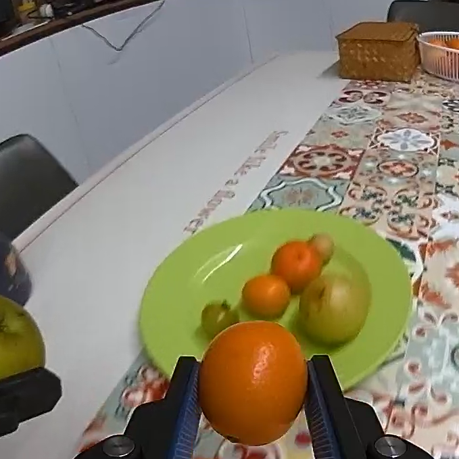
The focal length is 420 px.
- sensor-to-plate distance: 379 millimeters.
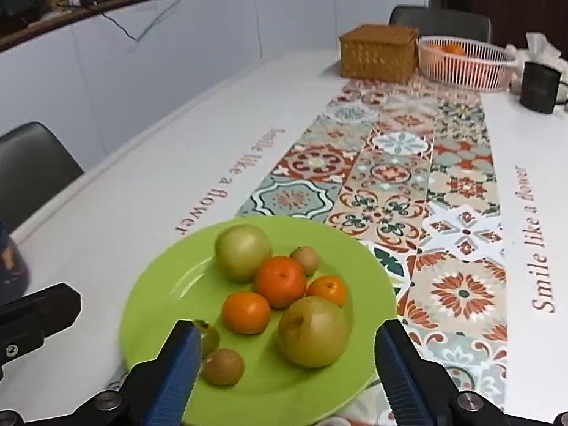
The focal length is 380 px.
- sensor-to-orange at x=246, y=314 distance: 270 millimeters.
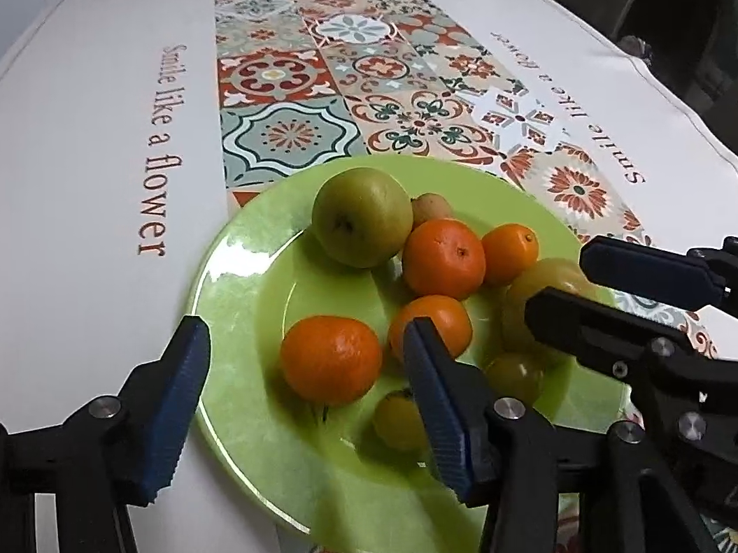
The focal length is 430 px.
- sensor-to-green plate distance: 143 millimeters.
